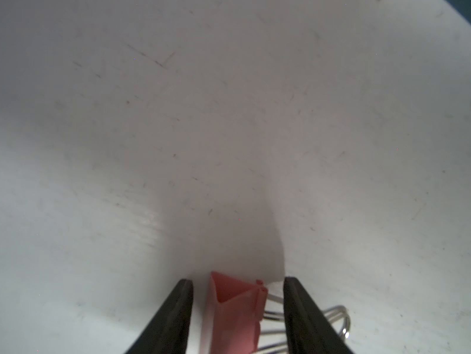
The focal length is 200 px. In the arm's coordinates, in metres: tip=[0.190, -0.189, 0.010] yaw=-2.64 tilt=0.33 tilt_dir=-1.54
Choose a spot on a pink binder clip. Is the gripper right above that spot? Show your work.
Pink binder clip: at (235, 304)
Going straight down, the gripper lands at: (239, 285)
Error right in the picture ≈ -0.003 m
Error up in the picture ≈ -0.003 m
Picture right, in the arm's axes = (cos(yaw), sin(yaw)) = (cos(-2.64), sin(-2.64)) = (-0.877, -0.481)
Picture up, in the arm's axes = (-sin(yaw), cos(yaw)) = (0.481, -0.877)
Move = error right × picture right + error up × picture up = -0.003 × (-0.877, -0.481) + (-0.003) × (0.481, -0.877) = (0.001, 0.004) m
Goal = tip + move = (0.190, -0.189) + (0.001, 0.004) = (0.191, -0.185) m
Length of the move = √(0.001² + 0.004²) = 0.004 m
Lined up (within 0.02 m)? 0.004 < 0.02, so yes
